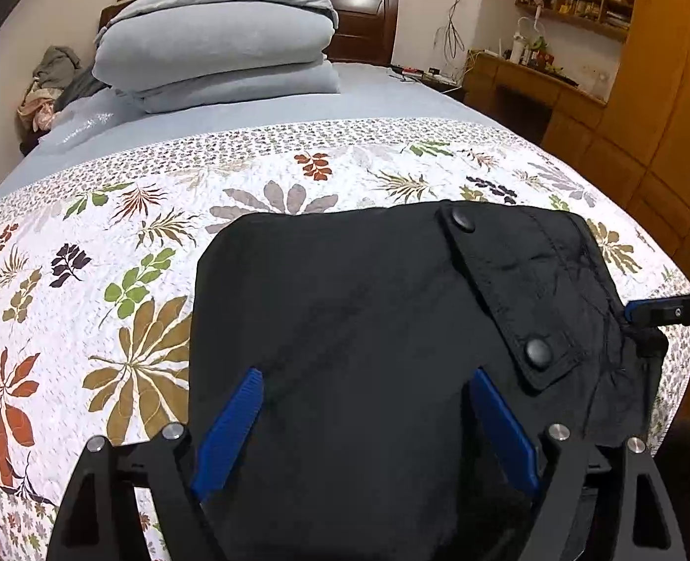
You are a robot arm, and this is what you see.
> What's the camera's distance to the point at [435, 392]? Use inches. No need to be exact.
5
> camera to the point at [413, 394] distance pls
Use inches. No need to be exact.
5
> What depth would a depth sensor at the camera report for the point at [441, 474]? Use inches. No need to be exact.
4
> depth from camera for the point at [363, 429]
Use inches. No need to be exact.
4
> how far is the point at [436, 61] from the point at [435, 392] in real life
Use inches. No need to be exact.
94
